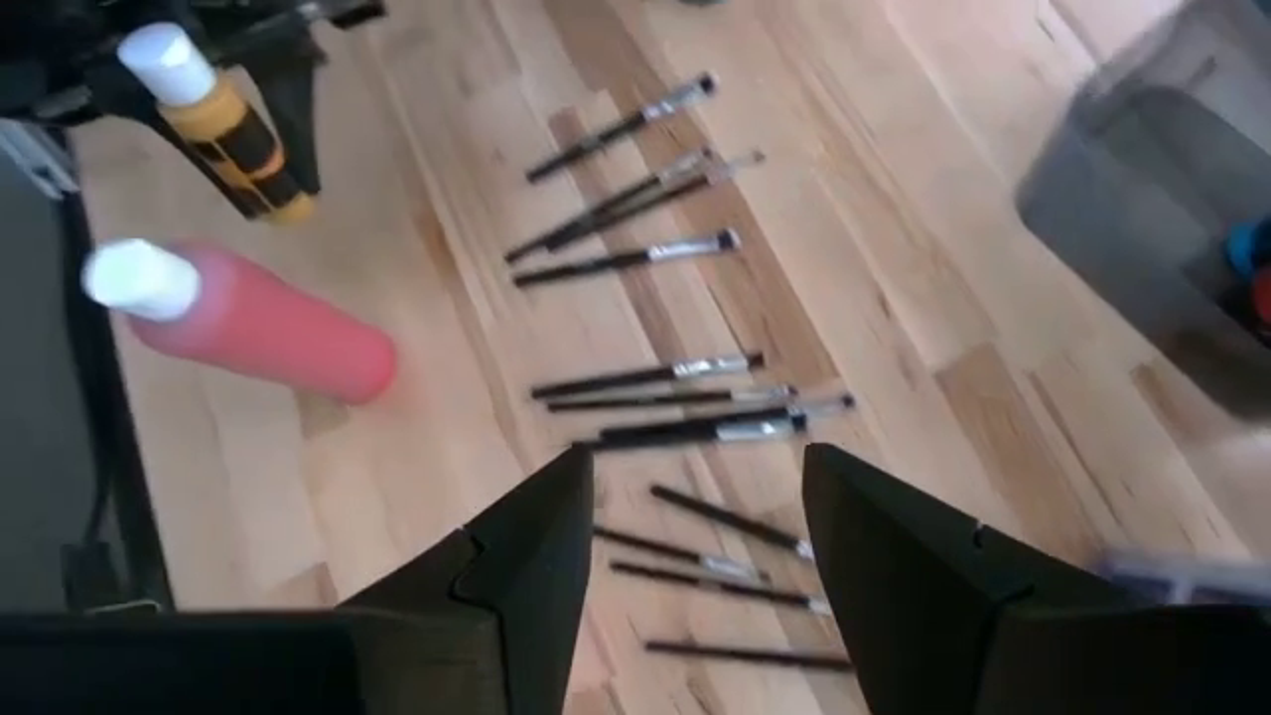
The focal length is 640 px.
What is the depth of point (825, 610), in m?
0.325
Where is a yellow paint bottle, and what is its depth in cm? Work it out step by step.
Position in the image: (205, 108)
Edges: (193, 147), (243, 102)
Size in the image = sqrt((243 - 193)^2 + (147 - 102)^2) = 67 px
Physical size ≈ 3.1 cm
Depth = focal length * physical size / size in the image = 640 * 3.1 / 67 = 29.6 cm
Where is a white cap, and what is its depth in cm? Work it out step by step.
Position in the image: (140, 279)
Edges: (130, 312), (153, 244)
Size in the image = sqrt((153 - 130)^2 + (312 - 244)^2) = 72 px
Physical size ≈ 2.7 cm
Depth = focal length * physical size / size in the image = 640 * 2.7 / 72 = 24.0 cm
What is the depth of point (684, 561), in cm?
34.4
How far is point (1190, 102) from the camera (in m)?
0.366
